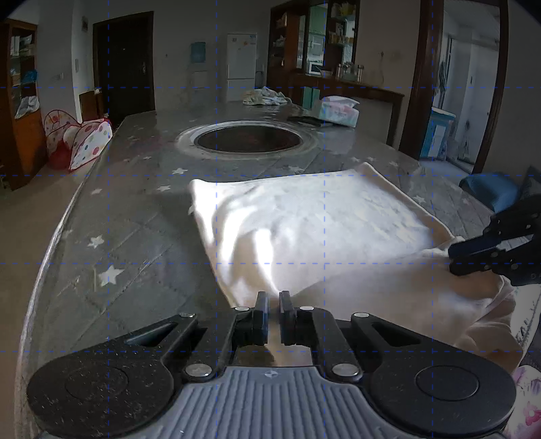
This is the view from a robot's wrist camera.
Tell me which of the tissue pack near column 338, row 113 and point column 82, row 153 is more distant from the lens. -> point column 82, row 153
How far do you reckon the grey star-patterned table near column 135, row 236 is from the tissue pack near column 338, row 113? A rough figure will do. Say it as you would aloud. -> sixty-five centimetres
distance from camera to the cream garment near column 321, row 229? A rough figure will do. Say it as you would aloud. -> twenty-six centimetres
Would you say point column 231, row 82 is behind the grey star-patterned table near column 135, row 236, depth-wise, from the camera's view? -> yes
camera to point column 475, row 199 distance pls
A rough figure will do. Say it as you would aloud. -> forty centimetres
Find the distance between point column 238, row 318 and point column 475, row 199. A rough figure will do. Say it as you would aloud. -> fifty-five centimetres
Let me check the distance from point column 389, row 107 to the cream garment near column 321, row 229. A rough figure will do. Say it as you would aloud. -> two hundred forty-seven centimetres
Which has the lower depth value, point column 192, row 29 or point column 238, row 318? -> point column 238, row 318
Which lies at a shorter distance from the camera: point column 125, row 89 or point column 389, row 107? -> point column 389, row 107
